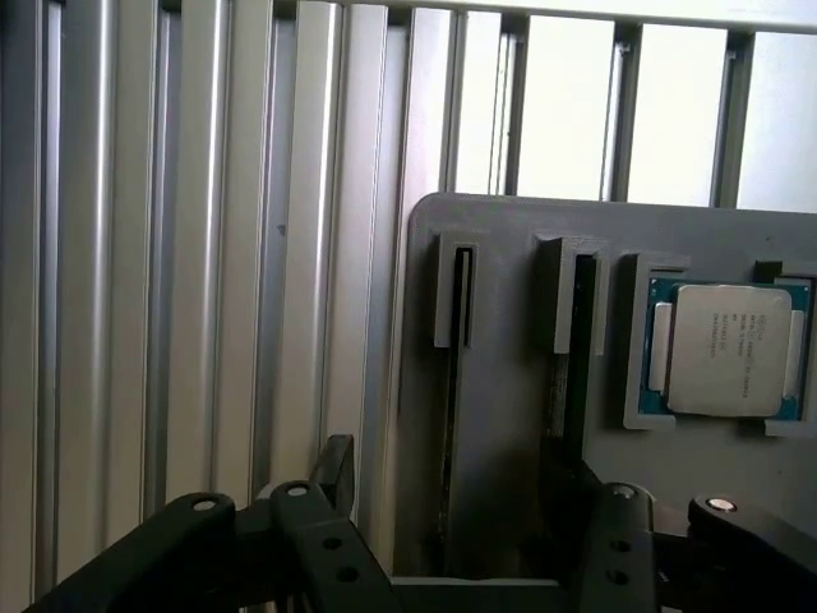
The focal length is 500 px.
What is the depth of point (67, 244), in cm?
17.9
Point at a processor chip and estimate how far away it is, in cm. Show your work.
Position in the image: (730, 328)
Endpoints: (721, 416), (734, 286)
Span in the image = √((734 − 721)² + (416 − 286)²) = 131 px
Real span ≈ 4.2 cm
Depth = focal length × real span ÷ span in the image = 500 × 4.2 ÷ 131 = 16.0 cm
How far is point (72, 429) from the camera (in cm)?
18.2
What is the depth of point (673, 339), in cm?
16.0
